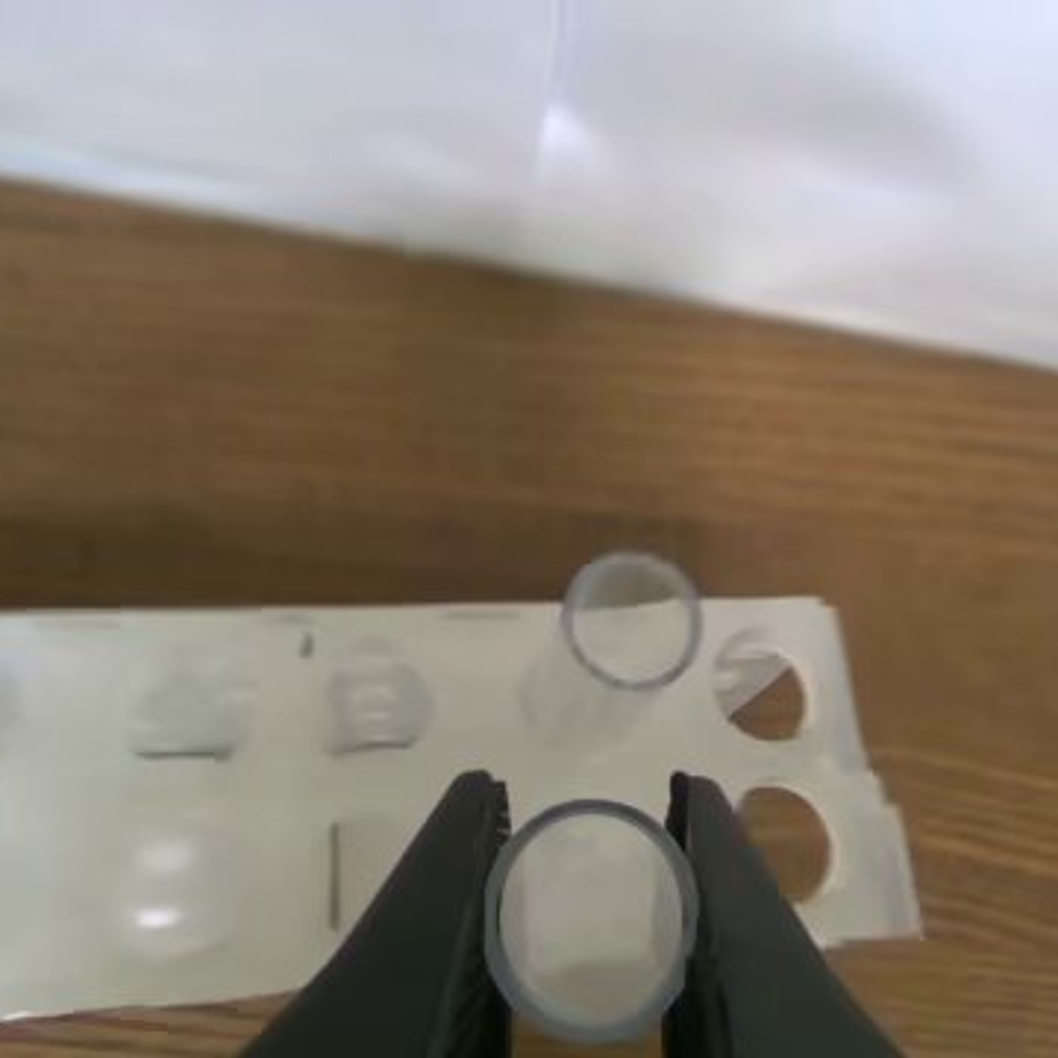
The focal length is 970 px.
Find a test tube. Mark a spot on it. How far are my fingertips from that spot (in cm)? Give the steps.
Where the fingertips would meet: pixel (589, 834), depth ~ 9.9 cm
Test tube: pixel (621, 648), depth ~ 14.4 cm
Forward = object depth - fingertip depth = 14.4 - 9.9 = 4.5 cm
Right of the fingertips ~ 0.5 cm
Down from the fingertips ~ -1.4 cm
Distance = sqrt(forward**2 + right**2 + down**2) = sqrt(4.5**2 + 0.5**2 + (-1.4)**2) = 4.7 cm
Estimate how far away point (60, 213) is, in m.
0.279
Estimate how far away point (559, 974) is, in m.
0.070
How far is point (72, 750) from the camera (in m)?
0.140
